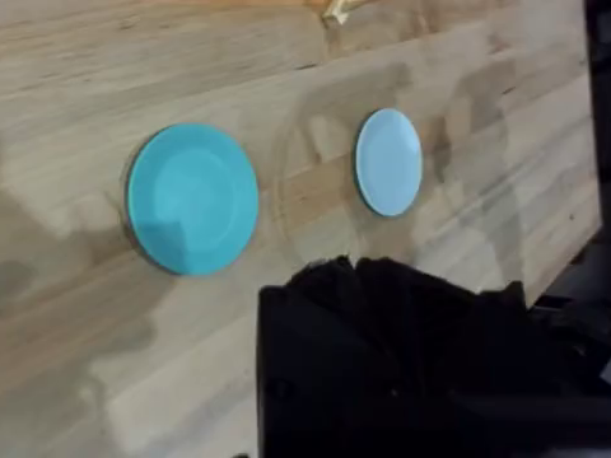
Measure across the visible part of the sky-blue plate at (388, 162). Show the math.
Real size ~ 11.4 cm
Opposite edges: (388, 108), (388, 215)
Apparent size = 215 - 108 = 107 px
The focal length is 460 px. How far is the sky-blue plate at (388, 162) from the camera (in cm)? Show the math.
Depth = focal length * real size / apparent size = 460 * 11.4 / 107 = 49.0 cm
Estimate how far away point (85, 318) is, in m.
0.313
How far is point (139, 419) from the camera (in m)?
0.338
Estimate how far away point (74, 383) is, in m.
0.309
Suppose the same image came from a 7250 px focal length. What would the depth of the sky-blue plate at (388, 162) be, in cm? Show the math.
Depth = focal length * real size / apparent size = 7250 * 11.4 / 107 = 772.4 cm
